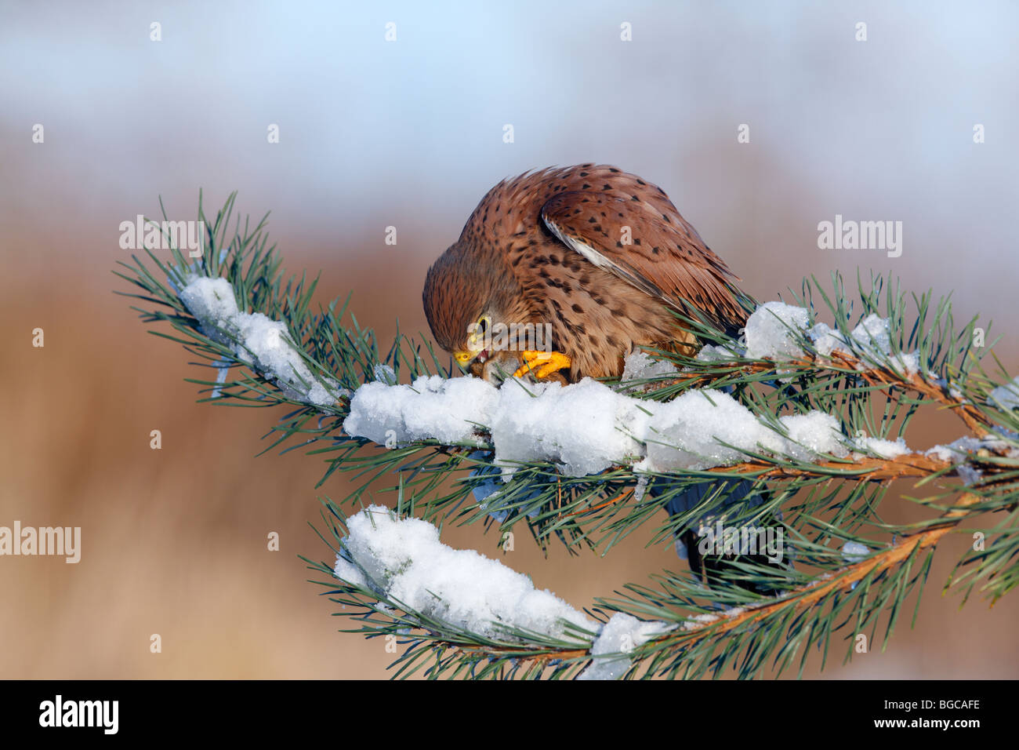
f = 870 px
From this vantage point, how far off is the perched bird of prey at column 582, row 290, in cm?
45.6 cm
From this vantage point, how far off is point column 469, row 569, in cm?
29.1 cm
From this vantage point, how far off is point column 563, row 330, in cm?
45.3 cm
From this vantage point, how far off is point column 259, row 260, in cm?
37.2 cm
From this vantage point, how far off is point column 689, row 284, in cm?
45.5 cm
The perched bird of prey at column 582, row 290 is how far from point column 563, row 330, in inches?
0.9 in
